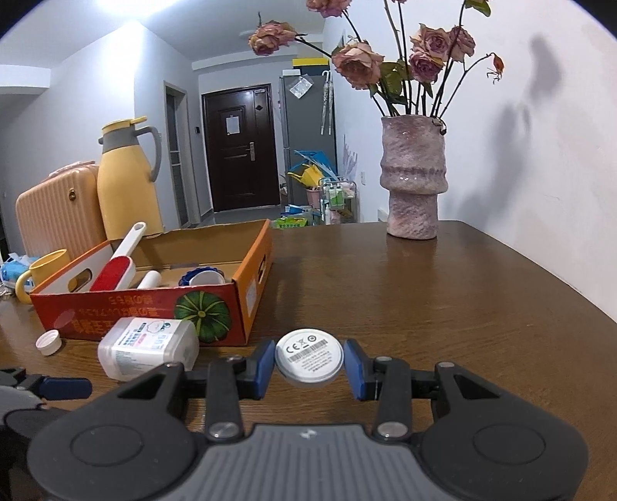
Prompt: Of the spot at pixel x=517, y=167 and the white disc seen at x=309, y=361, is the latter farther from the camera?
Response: no

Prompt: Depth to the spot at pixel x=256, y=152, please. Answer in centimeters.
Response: 433.7 cm

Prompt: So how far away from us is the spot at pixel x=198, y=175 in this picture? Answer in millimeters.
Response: 3974 mm

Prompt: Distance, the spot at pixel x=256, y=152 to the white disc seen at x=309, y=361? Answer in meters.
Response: 4.776 m

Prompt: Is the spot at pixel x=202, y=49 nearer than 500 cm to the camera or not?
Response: yes

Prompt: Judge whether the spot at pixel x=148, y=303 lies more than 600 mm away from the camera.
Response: no

